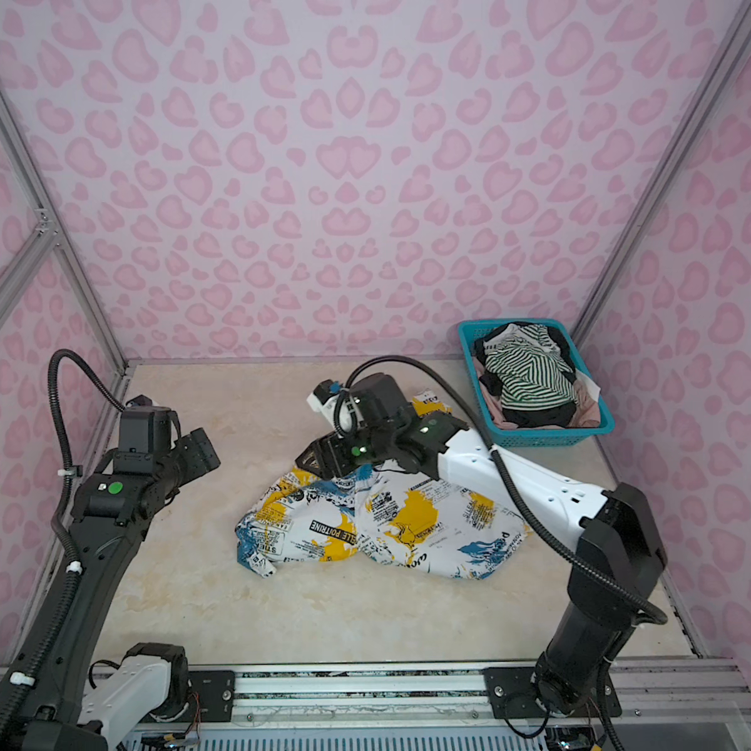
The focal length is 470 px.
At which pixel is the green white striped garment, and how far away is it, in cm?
(529, 367), 100.1 cm
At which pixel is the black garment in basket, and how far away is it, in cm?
(554, 415), 97.9 cm
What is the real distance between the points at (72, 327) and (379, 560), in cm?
83.7
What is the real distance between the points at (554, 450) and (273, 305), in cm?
72.7
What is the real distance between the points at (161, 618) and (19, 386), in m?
0.506
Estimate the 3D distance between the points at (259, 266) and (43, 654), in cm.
84.4
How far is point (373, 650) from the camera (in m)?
0.797
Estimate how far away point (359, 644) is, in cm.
80.2
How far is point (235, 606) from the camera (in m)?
0.844
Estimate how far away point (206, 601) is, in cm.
84.8
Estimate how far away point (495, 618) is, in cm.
82.8
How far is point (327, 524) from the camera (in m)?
0.883
